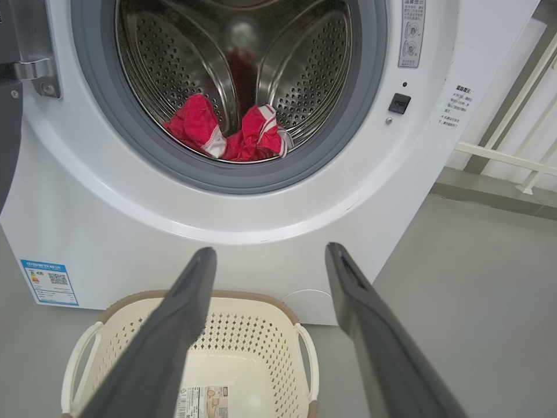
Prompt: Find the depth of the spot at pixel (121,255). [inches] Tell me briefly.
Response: Its depth is about 16.6 inches.

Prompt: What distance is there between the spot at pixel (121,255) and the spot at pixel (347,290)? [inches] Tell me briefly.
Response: Approximately 16.8 inches.

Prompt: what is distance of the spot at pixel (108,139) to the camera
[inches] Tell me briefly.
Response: That's 13.3 inches.

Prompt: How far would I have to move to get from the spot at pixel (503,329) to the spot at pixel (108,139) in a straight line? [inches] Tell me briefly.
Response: 36.9 inches

